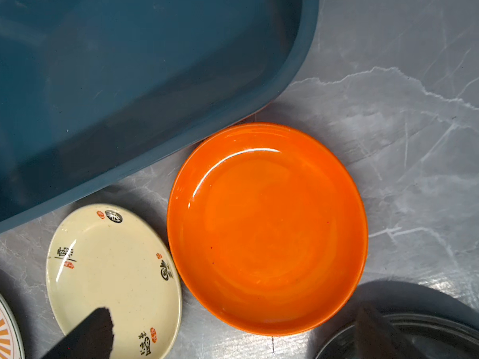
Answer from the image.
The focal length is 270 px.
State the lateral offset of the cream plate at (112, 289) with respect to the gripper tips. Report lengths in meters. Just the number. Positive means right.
-0.119

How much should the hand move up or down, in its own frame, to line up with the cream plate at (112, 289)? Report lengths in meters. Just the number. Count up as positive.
-0.134

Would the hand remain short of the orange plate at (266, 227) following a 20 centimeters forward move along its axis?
No.

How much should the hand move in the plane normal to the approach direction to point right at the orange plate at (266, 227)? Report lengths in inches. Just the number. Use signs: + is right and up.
[+1.2, -1.9]

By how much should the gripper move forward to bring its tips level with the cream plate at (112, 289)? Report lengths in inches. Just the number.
5.0

